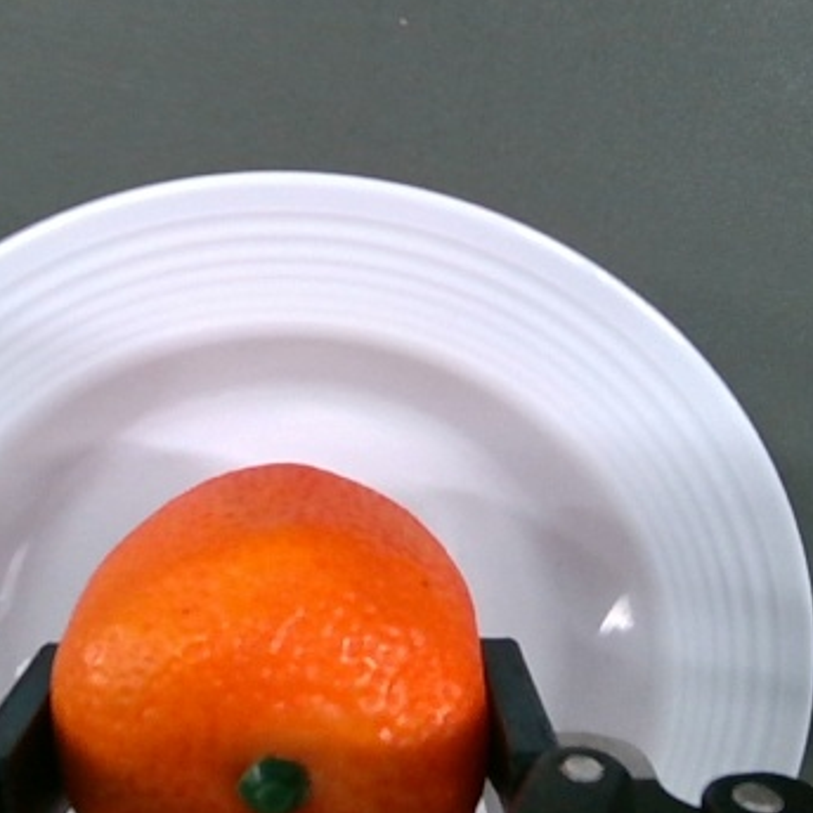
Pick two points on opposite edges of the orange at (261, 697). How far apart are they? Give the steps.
Physical size ≈ 6.0 cm
Edges: (50, 697), (485, 697)
Apparent size = 485 − 50 = 435 px
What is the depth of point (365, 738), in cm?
11.6
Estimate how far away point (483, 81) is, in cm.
19.6
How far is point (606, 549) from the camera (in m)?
0.193
